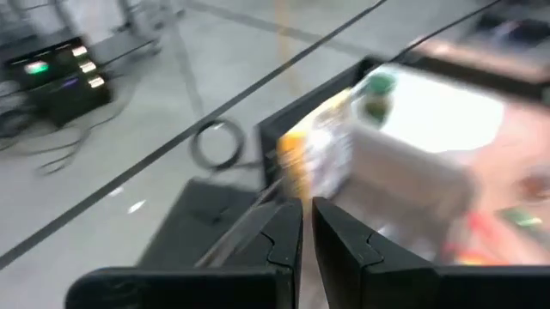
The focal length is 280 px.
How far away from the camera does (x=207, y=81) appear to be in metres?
2.226

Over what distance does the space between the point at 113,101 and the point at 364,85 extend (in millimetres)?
2145

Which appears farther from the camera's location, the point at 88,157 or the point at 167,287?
the point at 88,157

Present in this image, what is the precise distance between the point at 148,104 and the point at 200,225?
61.21 inches

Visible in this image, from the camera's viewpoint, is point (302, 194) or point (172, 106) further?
point (172, 106)

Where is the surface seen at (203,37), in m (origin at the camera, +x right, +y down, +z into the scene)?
(-0.761, -1.234, 2.845)

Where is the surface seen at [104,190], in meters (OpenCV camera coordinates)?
(-0.932, 0.182, 1.488)

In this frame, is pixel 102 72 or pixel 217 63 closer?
pixel 102 72

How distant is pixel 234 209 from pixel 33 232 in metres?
1.163

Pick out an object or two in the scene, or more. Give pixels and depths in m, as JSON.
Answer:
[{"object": "yellow packet", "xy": [317, 154], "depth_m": 0.318}]

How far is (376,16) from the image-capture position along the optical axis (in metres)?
3.086

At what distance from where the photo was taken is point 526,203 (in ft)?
1.257

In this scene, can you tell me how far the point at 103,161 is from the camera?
63.80 inches

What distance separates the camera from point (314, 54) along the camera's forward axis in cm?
252.9

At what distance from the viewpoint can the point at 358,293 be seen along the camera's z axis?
0.197 feet

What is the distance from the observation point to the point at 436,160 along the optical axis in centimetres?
38.6

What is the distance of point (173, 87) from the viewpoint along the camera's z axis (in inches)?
85.92

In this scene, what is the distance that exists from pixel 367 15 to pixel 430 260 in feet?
11.133
